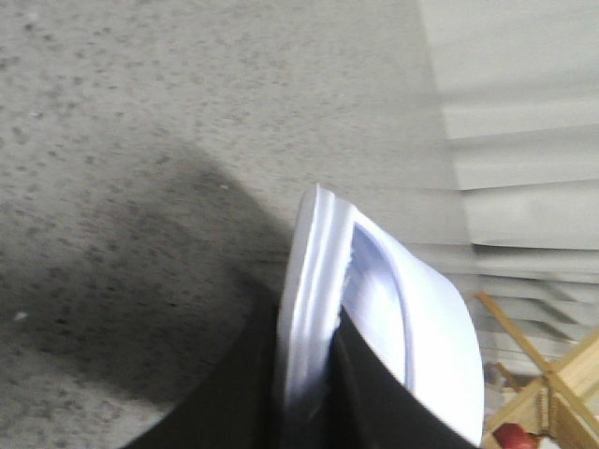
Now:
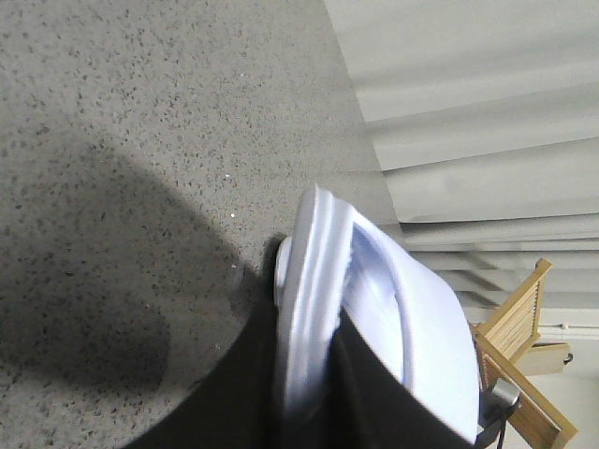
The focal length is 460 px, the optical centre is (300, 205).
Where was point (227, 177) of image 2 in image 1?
hidden
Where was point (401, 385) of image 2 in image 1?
on the gripper
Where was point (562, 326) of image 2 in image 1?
out of view
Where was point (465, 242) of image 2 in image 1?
[542, 270]
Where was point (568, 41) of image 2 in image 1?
out of view
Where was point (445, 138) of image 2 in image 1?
[533, 161]
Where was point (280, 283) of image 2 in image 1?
hidden
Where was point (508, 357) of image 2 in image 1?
[578, 396]
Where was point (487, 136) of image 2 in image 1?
[582, 161]
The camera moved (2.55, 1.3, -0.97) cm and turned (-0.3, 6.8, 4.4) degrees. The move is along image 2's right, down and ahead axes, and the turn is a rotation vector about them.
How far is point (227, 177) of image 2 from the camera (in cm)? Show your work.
In image 1: hidden, so can't triangulate
Estimated depth ≈ 31.4 cm
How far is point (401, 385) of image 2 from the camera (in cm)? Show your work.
In image 1: it moves with the camera, so can't triangulate
Estimated depth ≈ 8.0 cm
